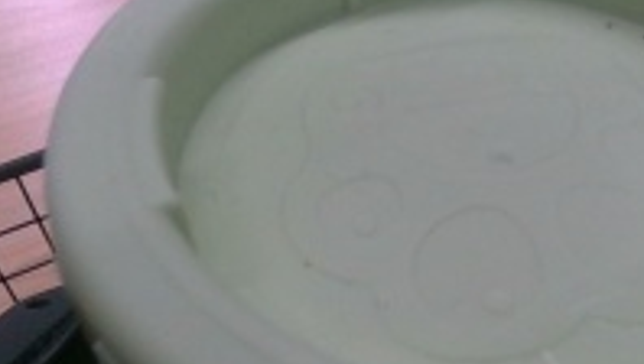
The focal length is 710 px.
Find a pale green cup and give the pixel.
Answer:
(531, 277)

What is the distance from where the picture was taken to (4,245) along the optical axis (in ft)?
0.826

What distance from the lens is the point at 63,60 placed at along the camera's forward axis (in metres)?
0.330

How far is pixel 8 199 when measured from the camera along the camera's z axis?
0.878 feet

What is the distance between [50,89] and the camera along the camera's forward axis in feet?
1.028

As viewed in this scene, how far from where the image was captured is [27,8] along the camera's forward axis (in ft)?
1.198
